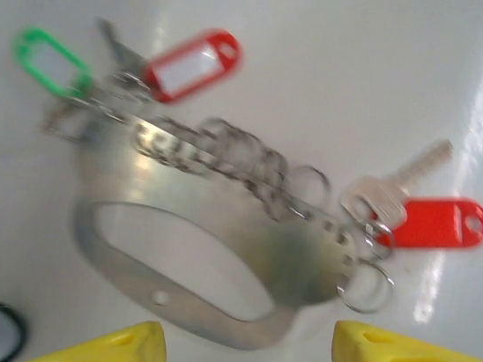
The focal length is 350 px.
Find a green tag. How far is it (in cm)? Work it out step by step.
Location: (37, 52)
Endpoints: (37, 80), (65, 48)
Size in the image = sqrt((65 - 37)**2 + (80 - 48)**2) = 43 px
Actual size ~ 2.3 cm
Depth = focal length * actual size / size in the image = 350 * 2.3 / 43 = 18.7 cm
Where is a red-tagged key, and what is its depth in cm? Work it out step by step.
Location: (202, 61)
Endpoints: (150, 86), (237, 43)
Size in the image = sqrt((237 - 150)**2 + (86 - 43)**2) = 97 px
Actual size ~ 4.8 cm
Depth = focal length * actual size / size in the image = 350 * 4.8 / 97 = 17.3 cm
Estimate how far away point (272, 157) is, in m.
0.163
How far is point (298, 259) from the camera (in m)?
0.162
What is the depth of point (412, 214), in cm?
15.2
